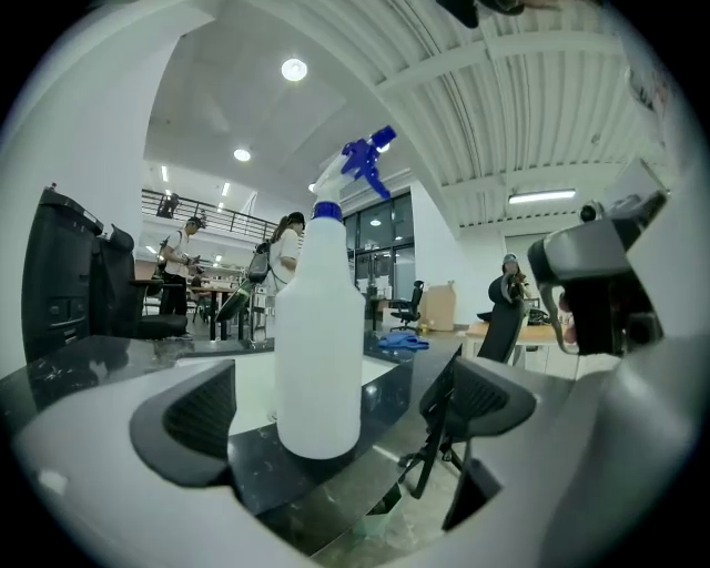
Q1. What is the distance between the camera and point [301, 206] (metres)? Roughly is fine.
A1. 6.80

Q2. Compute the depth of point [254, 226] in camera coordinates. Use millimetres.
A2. 5344

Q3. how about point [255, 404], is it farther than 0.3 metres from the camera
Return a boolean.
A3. false

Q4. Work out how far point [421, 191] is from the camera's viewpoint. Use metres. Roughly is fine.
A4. 4.43

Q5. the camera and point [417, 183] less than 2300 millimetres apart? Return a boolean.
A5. false

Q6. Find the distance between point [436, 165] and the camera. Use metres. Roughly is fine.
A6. 1.88

